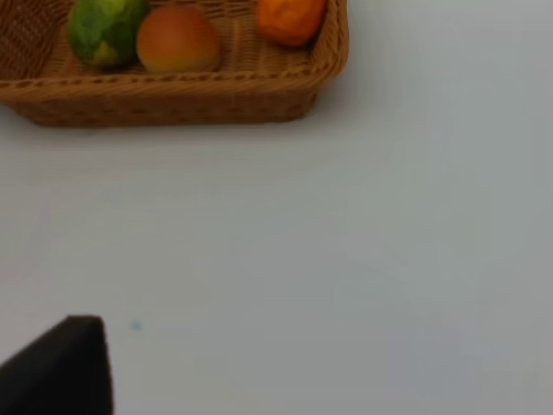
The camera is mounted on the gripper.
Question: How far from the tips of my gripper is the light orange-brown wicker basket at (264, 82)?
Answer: About 37.8 centimeters

